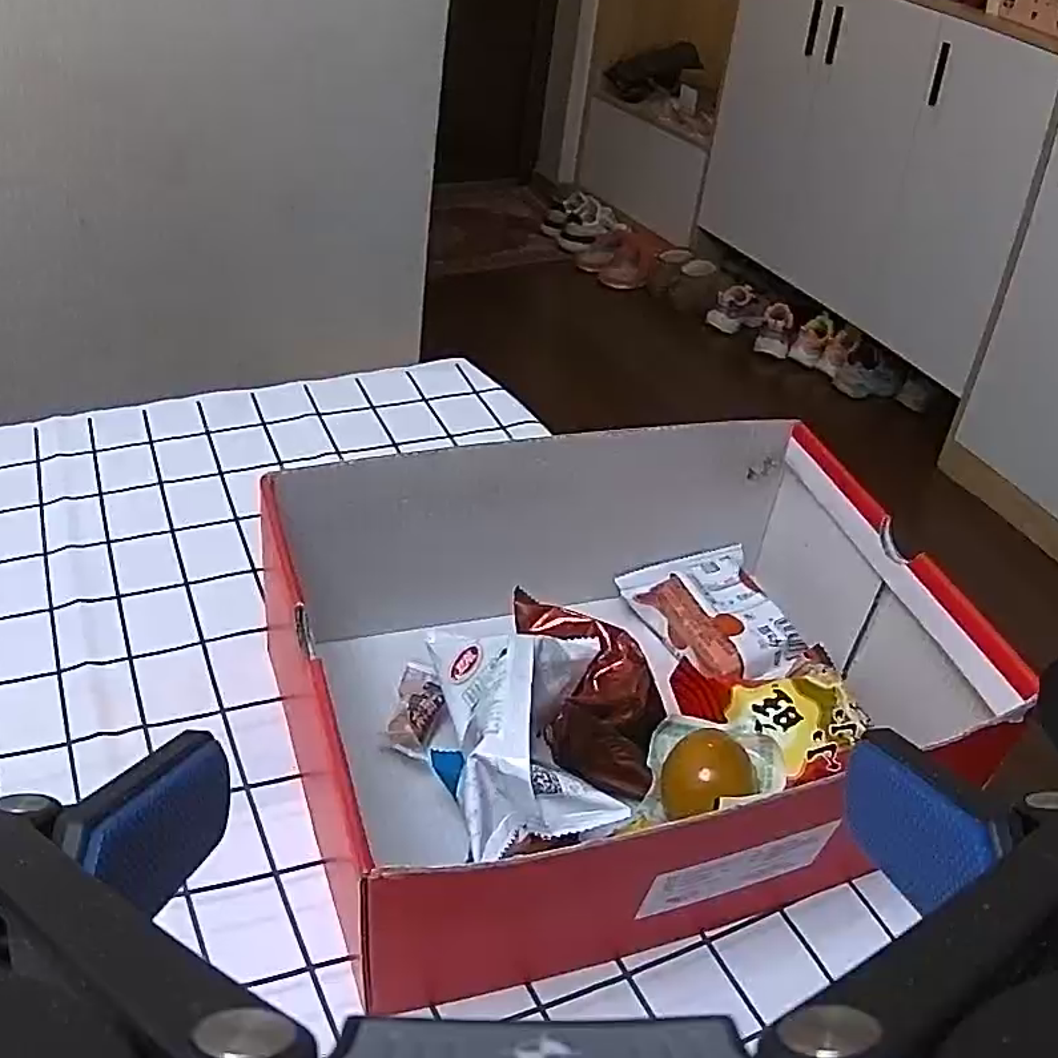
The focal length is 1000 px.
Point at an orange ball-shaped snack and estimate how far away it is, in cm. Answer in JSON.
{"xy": [708, 771], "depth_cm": 37.0}
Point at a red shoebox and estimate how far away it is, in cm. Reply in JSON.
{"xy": [383, 548], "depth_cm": 46.4}
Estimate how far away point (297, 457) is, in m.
0.616
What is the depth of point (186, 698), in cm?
44.8
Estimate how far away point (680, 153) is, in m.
2.695
